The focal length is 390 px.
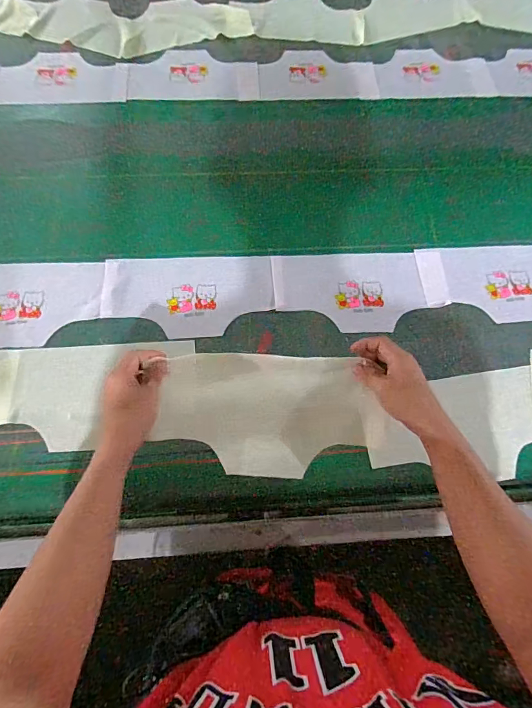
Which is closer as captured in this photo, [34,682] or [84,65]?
[34,682]

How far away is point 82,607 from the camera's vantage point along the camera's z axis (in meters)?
0.369

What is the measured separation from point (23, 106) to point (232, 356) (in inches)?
30.43

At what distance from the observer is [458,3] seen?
3.236ft

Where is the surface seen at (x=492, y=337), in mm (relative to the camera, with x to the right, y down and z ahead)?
(377, -27, 646)

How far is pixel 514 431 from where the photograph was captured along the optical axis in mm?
602

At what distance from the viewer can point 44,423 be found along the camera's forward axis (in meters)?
0.586

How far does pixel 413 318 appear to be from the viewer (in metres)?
0.657

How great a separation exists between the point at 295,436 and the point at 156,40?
95.6 centimetres

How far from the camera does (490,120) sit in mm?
721

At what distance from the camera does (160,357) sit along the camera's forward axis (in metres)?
0.512

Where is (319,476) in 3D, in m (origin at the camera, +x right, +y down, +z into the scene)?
(0.081, 0.186, 0.587)

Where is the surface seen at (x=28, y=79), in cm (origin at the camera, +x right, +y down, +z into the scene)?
(-51.9, -60.0, 84.8)

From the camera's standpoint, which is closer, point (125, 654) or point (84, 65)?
point (125, 654)

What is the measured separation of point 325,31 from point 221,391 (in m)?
0.936

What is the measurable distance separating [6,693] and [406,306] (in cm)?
66.2

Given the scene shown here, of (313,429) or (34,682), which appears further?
(313,429)

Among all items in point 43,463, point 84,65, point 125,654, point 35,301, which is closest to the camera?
point 125,654

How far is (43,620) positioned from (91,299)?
47.4 cm

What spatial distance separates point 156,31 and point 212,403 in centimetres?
91.6

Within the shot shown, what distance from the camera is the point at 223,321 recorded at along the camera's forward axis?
2.147ft

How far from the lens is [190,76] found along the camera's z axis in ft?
2.822

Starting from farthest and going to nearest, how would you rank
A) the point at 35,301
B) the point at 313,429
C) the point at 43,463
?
1. the point at 35,301
2. the point at 43,463
3. the point at 313,429
